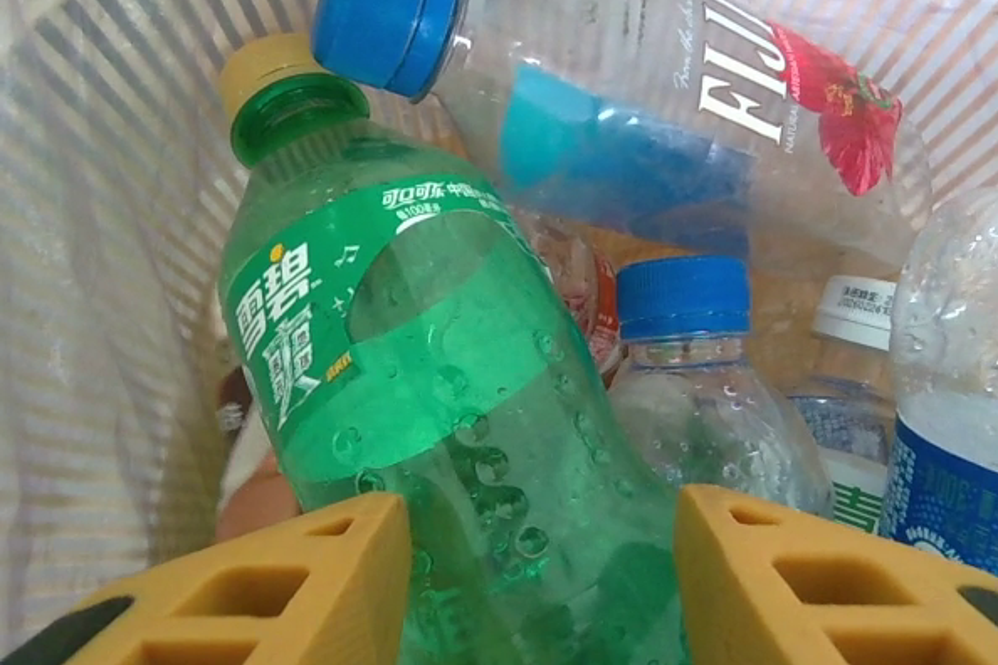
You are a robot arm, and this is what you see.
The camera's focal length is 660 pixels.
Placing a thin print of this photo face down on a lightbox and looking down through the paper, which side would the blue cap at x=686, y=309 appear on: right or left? left
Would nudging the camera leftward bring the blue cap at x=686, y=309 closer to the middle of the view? no
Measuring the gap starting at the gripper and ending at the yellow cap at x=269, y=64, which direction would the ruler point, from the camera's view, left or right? left
